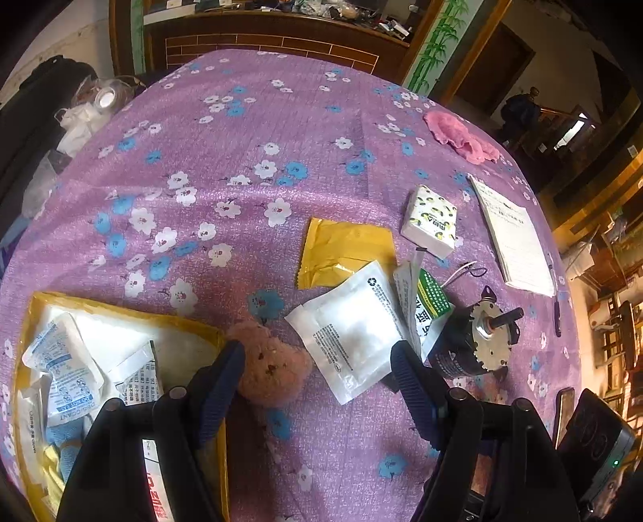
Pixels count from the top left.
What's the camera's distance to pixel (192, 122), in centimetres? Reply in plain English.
Relative to the camera, pixel (192, 122) sits at a depth of 24.0 centimetres.

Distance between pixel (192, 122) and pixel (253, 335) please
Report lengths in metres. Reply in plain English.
Taking depth into account, pixel (192, 122) and pixel (253, 335) are 0.281 metres apart.

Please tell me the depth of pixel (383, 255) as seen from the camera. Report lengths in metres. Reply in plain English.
The z-distance from the camera to pixel (383, 255) is 0.182 metres.

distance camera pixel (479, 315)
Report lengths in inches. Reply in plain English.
Relative to the camera, pixel (479, 315) sits at a depth of 6.1 inches.

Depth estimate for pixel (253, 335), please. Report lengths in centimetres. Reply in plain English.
In camera coordinates, pixel (253, 335) has a depth of 14.0 centimetres.

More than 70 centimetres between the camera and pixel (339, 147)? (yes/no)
No.

